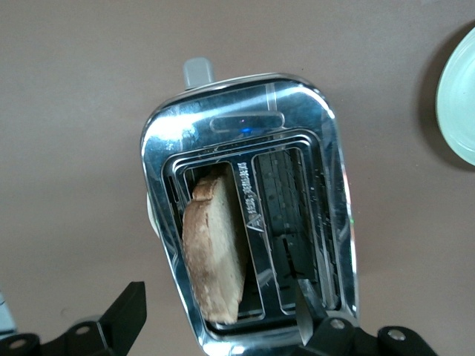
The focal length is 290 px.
> How far the fingers are from the toast slice near 215,256?
approximately 0.030m
